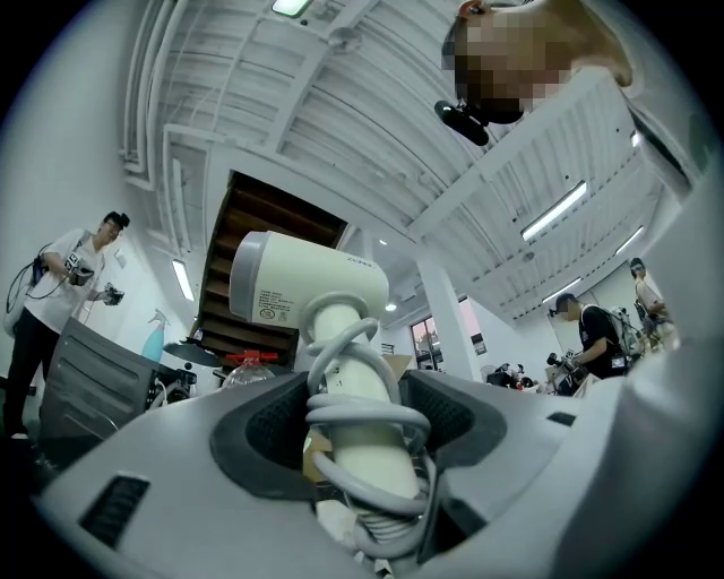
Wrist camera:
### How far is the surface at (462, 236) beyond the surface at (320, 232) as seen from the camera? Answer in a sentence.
The difference in camera distance, the surface at (462, 236) minus the surface at (320, 232), is 1.1 ft.

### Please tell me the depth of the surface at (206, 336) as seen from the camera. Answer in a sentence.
The z-distance from the camera to the surface at (206, 336) is 5.7 ft.

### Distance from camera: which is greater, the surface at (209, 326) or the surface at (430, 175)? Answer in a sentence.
Out of the surface at (209, 326) and the surface at (430, 175), the one further from the camera is the surface at (209, 326).

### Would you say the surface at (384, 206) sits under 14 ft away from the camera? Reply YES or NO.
YES.

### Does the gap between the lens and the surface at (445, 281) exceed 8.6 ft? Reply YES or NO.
NO.

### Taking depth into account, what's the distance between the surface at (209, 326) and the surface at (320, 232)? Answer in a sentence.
The surface at (320, 232) lies at a distance from the surface at (209, 326) of about 6.0 ft.

